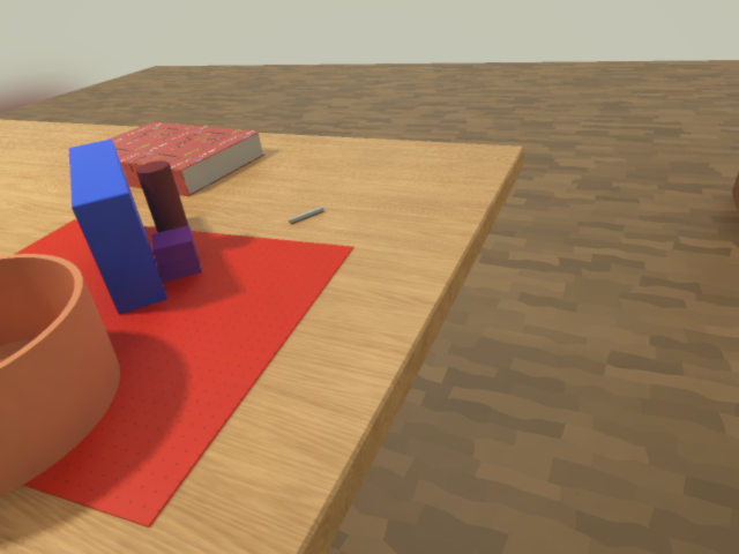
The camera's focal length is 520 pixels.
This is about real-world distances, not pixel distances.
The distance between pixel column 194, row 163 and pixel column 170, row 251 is 20 cm.
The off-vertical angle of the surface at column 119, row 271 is 0°.
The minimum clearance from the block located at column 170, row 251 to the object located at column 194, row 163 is 15 cm.
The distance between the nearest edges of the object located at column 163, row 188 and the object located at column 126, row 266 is 1 cm.
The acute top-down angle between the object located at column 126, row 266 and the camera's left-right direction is 63°.
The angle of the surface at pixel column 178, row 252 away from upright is 0°.
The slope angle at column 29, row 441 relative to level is 88°.
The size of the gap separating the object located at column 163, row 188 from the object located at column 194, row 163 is 12 cm.
